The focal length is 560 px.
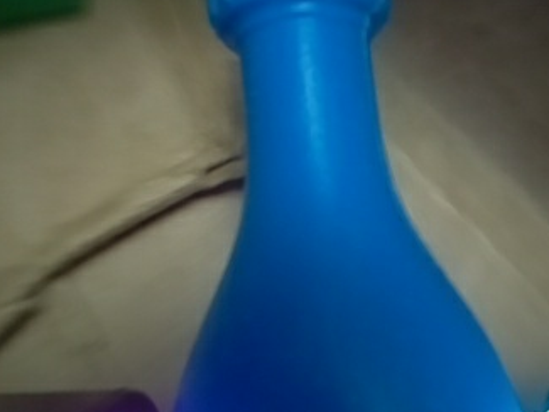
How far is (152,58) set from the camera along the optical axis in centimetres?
9.8

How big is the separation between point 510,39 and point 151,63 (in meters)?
0.065

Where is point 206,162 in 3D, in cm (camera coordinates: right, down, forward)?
(-1.2, -0.7, 9.7)

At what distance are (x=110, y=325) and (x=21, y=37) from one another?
0.051 m

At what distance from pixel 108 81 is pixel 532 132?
0.076 meters

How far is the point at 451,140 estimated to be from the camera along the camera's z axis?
9.8 centimetres

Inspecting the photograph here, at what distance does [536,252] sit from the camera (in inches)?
3.78

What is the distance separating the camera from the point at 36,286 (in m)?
0.093

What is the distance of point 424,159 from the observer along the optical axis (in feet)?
0.319

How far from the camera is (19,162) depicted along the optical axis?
9.5 cm

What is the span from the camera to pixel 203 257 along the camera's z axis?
9.6cm

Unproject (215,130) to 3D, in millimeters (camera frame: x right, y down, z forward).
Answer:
(-10, -13, 97)

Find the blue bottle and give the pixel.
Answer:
(331, 323)

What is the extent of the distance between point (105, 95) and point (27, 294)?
3.5 centimetres

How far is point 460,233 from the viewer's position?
0.096 metres
